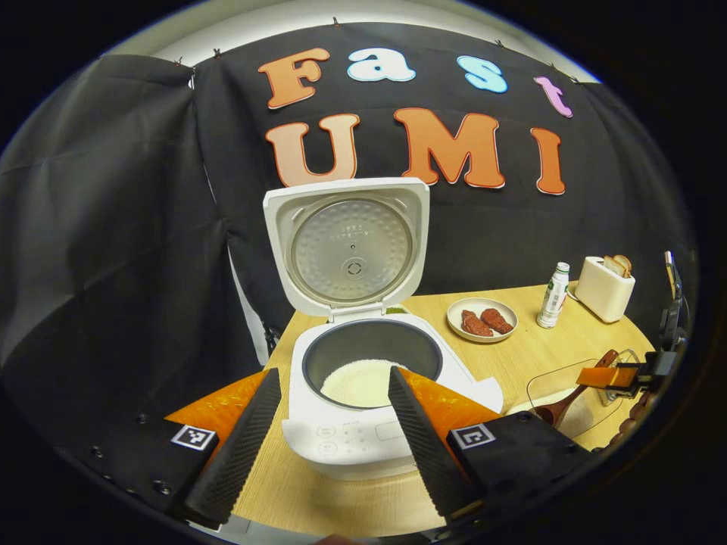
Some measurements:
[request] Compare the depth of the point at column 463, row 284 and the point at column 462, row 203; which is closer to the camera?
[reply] The point at column 462, row 203
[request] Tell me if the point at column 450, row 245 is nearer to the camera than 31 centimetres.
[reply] No
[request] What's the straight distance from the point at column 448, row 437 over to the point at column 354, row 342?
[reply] 37.8 centimetres
